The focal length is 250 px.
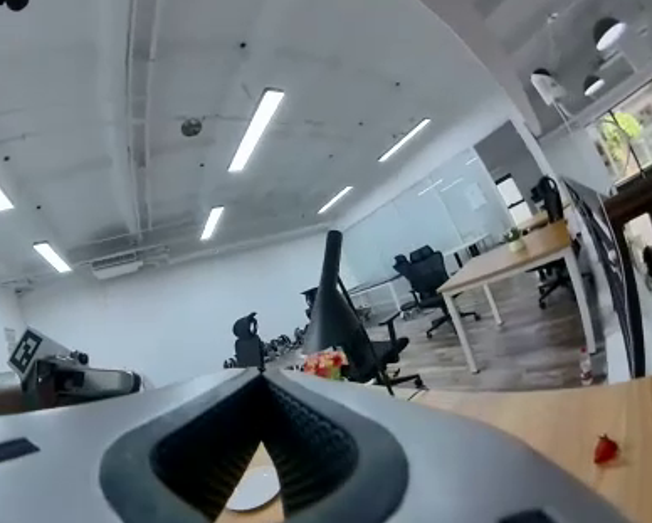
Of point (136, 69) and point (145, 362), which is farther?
point (145, 362)

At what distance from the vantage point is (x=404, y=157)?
5.646 meters

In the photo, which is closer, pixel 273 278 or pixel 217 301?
pixel 217 301

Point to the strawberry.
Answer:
[604,451]

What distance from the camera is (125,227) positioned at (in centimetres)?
373.1

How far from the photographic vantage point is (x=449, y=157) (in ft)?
16.317

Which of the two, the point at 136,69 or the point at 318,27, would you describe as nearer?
the point at 136,69

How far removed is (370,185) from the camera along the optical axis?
6.469 meters

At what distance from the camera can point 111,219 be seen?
129.90 inches

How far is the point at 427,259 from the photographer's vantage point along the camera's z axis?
3627mm

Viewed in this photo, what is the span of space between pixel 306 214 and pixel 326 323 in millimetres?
6662

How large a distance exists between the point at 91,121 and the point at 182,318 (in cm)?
422.4

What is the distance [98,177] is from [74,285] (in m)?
3.042

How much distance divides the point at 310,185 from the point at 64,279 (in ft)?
20.679

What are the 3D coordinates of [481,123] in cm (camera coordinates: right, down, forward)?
(309.1, -254.1, 433.8)

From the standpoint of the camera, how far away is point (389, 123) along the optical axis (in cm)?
522.4

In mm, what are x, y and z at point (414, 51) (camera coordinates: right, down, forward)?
(1537, -3188, 3281)

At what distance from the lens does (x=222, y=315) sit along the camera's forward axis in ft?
17.561
